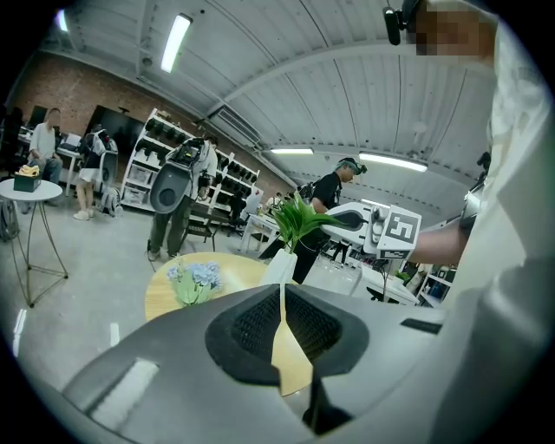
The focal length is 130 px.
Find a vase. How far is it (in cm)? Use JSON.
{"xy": [280, 270], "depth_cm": 28.8}
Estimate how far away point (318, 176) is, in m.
4.652
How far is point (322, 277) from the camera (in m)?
2.872
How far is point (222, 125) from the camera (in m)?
2.780
